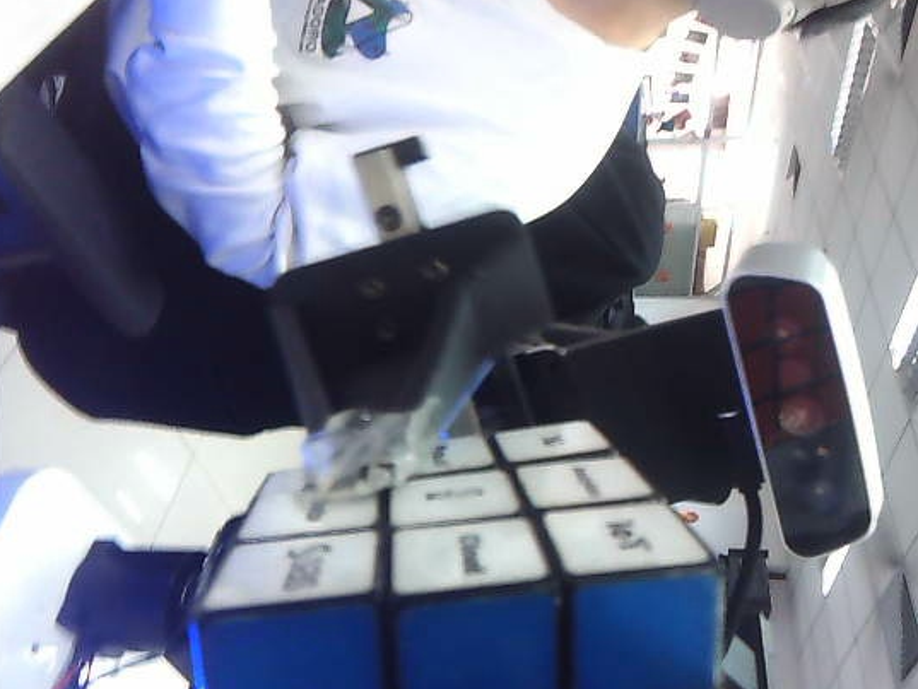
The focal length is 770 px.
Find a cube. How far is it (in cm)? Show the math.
Pixel: (474, 592)
Edges: (397, 638), (555, 627)
Span in pixels = sqrt((555 - 397)^2 + (638 - 627)^2) = 158 px
Real span ≈ 1.7 cm
Depth = focal length * real span / span in pixels = 770 * 1.7 / 158 = 8.3 cm
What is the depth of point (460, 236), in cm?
18.6
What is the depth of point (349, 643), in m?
0.080
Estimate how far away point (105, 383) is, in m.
0.832
